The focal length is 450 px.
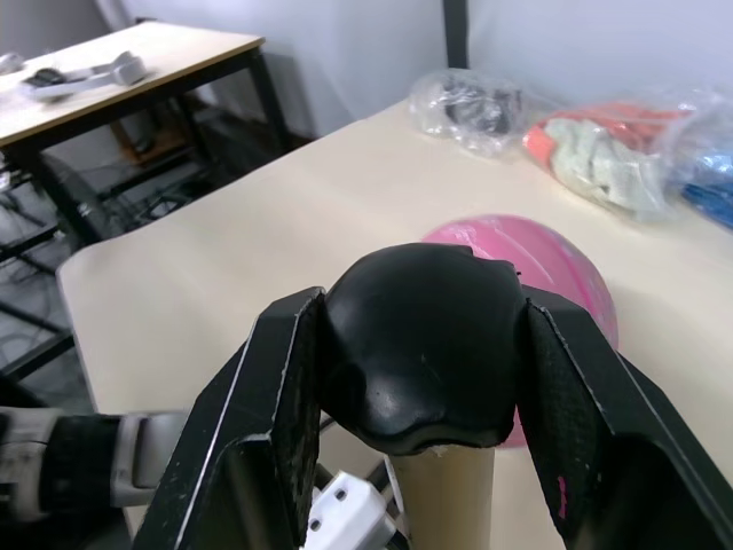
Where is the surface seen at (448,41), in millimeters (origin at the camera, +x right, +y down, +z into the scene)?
(184, -535, 1026)

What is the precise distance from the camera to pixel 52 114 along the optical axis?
1.23 meters

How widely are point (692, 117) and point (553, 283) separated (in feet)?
1.48

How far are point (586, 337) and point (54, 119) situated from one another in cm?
150.2

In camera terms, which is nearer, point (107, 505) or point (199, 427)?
point (199, 427)

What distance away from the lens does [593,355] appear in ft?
0.22

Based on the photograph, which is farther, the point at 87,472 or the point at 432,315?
the point at 87,472

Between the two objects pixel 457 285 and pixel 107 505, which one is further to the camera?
pixel 107 505

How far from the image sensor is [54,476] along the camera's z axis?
277mm

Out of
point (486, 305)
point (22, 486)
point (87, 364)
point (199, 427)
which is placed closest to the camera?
point (199, 427)

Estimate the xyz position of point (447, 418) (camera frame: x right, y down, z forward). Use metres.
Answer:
(0.012, 0.023, 0.070)

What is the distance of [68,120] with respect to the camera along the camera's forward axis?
1224 millimetres

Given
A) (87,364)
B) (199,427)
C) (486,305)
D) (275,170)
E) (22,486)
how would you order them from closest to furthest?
(199,427)
(486,305)
(22,486)
(87,364)
(275,170)

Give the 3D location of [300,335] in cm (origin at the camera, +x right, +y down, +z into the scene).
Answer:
(-1.2, 1.1, 7.8)

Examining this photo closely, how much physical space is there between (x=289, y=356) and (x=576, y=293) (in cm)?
27.5

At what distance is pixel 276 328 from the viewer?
76 mm

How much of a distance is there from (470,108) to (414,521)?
0.72 m

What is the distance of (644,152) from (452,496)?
595mm

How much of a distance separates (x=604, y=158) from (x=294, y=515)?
0.61 meters

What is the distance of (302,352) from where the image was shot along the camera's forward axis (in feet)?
0.26

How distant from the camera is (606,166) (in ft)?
1.81

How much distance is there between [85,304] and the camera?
0.62 meters

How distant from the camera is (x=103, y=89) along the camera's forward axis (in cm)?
132.6
